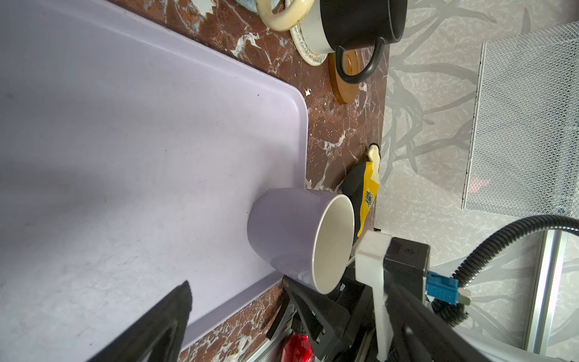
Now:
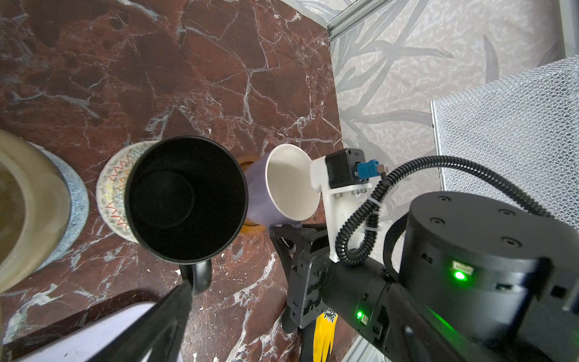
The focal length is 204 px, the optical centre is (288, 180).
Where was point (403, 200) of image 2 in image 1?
[423, 141]
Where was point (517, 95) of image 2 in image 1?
[540, 57]
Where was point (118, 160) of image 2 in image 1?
out of view
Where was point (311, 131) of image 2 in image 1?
hidden
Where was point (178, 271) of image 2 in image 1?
[305, 93]
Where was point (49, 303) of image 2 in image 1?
[254, 47]
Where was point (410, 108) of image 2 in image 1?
[449, 62]
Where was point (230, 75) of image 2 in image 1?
out of view
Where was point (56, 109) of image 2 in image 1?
out of view
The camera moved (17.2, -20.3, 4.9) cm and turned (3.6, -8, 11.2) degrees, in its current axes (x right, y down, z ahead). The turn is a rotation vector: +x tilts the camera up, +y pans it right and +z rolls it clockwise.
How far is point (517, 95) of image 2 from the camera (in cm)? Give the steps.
Match in image 1: (540, 57)
Lens distortion: small, but non-square pixels can throw off triangulation
Depth by eye ≈ 34.6 cm
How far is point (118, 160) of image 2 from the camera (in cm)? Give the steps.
Match in image 1: out of view, so can't triangulate
Depth by eye ≈ 20.3 cm
